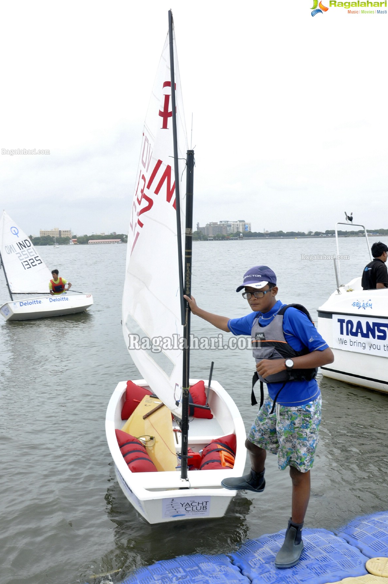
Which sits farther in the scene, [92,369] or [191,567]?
[92,369]

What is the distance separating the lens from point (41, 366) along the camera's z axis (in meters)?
10.1

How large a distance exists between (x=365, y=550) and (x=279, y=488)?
1.51 metres

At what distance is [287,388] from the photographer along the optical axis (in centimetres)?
278

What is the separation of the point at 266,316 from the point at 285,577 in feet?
5.90

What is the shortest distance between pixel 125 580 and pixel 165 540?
61 centimetres

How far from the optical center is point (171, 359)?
12.5 feet

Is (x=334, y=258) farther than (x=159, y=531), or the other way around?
(x=334, y=258)

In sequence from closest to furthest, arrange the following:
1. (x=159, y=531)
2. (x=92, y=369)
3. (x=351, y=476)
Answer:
(x=159, y=531) < (x=351, y=476) < (x=92, y=369)

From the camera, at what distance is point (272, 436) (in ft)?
9.96

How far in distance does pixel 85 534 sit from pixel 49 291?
1391 centimetres

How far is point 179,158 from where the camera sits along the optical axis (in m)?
3.55

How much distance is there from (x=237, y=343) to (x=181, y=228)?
28.9ft

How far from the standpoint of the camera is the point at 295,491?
2862 mm

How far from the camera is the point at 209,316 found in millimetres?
3419

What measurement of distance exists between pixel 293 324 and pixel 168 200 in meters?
1.53

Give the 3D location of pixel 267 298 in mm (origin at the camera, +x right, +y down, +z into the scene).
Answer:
(480, 42, 2881)

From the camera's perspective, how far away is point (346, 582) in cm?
292

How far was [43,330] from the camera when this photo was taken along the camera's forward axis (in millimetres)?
14306

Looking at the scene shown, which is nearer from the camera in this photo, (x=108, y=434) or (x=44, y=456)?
(x=108, y=434)

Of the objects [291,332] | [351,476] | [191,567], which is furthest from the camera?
[351,476]

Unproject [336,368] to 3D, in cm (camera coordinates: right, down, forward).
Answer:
(251, 135, 782)

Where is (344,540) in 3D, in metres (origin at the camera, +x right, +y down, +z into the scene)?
(1.20, 1.99, 3.53)
